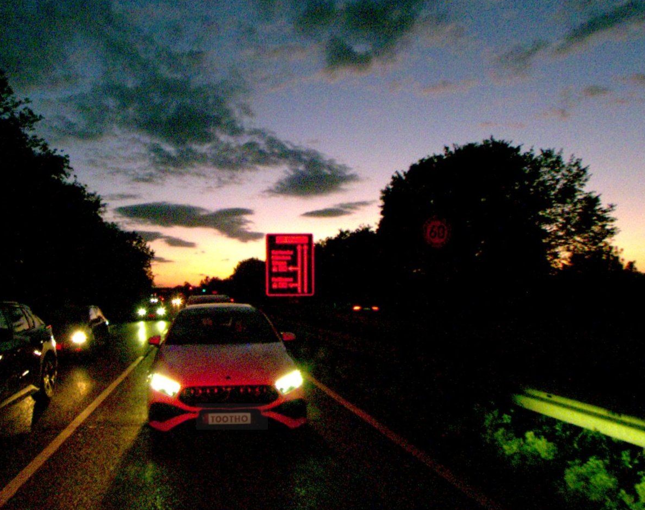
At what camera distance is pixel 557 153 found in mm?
35098

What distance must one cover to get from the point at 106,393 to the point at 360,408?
4.35 metres

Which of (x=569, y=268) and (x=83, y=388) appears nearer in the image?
(x=83, y=388)

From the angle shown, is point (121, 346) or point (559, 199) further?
point (559, 199)

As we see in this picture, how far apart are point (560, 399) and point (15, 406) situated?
20.1 feet

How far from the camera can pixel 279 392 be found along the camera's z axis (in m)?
5.02

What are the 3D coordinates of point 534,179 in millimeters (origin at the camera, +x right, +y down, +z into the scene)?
(11588, -4249, 33702)

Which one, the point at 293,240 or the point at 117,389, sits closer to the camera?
the point at 117,389

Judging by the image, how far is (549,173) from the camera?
3463cm

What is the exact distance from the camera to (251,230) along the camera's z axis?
26393mm

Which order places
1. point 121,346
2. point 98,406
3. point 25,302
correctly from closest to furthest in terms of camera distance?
point 98,406 < point 121,346 < point 25,302

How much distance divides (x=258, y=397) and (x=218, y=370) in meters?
0.72

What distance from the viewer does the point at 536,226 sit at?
32.6 m

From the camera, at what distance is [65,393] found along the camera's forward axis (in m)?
7.93

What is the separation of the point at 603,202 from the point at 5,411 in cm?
3472

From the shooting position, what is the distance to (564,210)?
32.4m

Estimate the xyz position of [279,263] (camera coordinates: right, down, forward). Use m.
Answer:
(-2.48, 0.42, 26.55)

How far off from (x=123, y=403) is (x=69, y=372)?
4.13 m

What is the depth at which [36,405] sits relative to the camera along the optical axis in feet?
21.1

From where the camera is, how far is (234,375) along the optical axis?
5233 mm

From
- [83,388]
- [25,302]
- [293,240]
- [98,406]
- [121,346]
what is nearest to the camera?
[98,406]

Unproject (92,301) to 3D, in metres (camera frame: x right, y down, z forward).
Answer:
(-29.14, 5.58, 58.03)

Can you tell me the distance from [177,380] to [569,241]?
101ft
